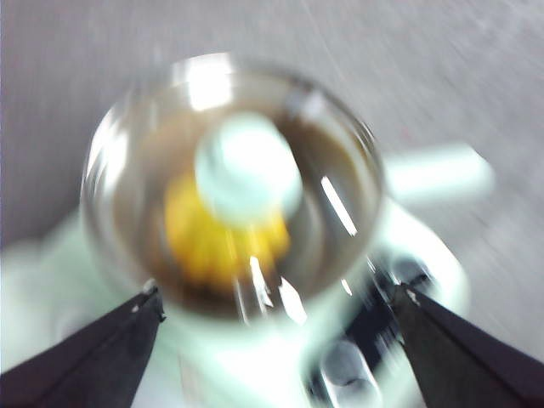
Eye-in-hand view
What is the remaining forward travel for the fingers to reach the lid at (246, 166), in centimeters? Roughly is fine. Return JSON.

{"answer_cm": 5}

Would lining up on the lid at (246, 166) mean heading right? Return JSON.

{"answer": false}

